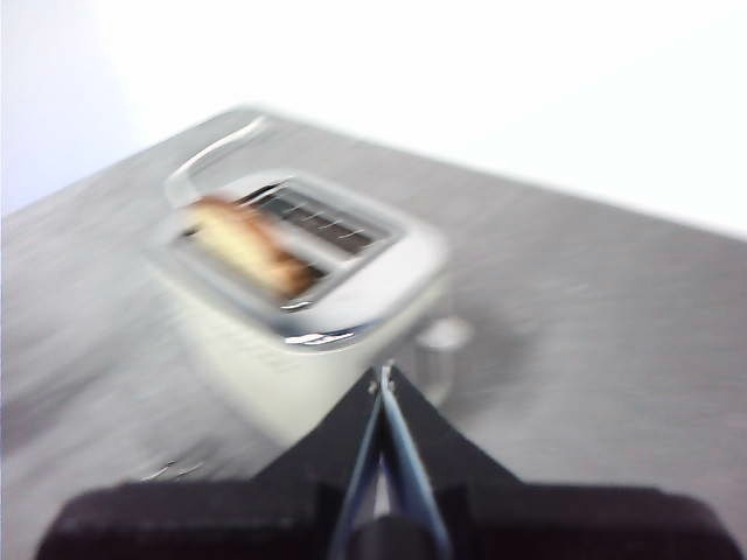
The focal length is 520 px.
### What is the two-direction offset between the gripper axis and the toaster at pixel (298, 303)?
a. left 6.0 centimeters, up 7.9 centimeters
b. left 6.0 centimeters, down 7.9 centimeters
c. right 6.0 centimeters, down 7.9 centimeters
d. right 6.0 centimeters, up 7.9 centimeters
b.

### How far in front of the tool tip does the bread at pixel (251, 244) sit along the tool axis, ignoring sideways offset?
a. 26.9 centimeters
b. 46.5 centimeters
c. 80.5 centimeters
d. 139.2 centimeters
a.

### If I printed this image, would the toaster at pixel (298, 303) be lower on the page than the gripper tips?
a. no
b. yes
a.

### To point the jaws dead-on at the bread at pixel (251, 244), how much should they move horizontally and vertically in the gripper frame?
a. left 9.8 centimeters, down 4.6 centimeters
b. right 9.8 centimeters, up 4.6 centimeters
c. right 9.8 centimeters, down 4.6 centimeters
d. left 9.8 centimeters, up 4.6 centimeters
a.

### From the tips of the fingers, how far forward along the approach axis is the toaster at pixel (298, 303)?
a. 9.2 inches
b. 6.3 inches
a.

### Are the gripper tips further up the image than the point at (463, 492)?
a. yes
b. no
a.

